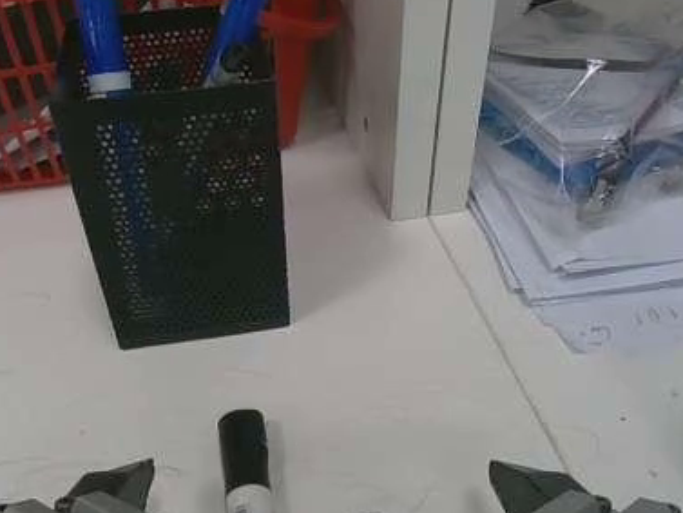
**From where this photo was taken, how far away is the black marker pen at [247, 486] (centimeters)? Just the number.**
21.9

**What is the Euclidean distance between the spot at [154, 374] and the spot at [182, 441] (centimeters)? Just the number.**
3.6

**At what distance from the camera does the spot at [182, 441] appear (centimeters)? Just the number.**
25.0

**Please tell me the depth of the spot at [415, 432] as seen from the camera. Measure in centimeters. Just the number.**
25.4

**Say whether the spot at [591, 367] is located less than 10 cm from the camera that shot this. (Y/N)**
N.

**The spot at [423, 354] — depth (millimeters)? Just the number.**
284

